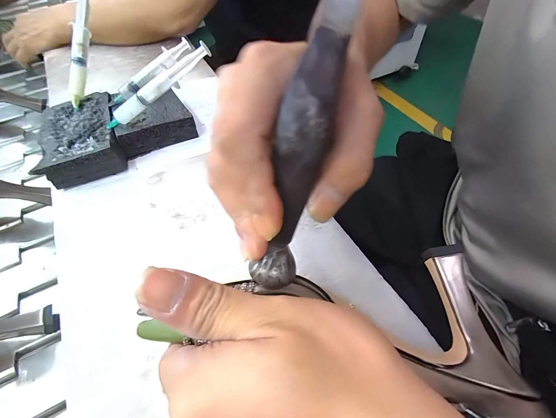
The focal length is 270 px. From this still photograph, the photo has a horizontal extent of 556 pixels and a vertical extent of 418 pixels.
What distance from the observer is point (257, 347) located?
10.0cm

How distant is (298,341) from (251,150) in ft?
0.248

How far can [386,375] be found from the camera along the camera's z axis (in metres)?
0.096

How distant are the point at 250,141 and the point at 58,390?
0.293m

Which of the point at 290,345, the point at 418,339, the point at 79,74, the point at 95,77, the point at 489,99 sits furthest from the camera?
the point at 95,77

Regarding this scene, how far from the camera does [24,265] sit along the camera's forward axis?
31.5cm

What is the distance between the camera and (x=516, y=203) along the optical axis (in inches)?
9.04

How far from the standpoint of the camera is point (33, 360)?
0.259 m

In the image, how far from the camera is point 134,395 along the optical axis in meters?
0.192

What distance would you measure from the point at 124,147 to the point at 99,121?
0.147 ft

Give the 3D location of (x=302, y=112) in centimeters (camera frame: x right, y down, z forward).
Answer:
(1.0, -4.1, 11.6)

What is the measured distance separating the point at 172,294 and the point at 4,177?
1.584 ft

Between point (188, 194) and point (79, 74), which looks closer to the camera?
point (188, 194)

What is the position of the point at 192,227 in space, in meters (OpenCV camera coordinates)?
(-0.085, 0.019, 0.273)

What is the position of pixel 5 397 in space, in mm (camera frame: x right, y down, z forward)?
(-241, 166, 242)

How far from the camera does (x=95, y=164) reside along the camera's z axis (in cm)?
29.8

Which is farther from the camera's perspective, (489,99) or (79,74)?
(79,74)

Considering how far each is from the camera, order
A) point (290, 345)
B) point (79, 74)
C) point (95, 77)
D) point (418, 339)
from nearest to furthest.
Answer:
point (290, 345), point (418, 339), point (79, 74), point (95, 77)

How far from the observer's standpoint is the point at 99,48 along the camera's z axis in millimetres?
510

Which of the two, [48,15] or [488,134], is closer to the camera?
[488,134]

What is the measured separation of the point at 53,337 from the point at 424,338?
1.113 feet

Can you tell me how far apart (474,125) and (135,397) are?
39.4cm

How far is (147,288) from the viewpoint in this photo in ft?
0.344
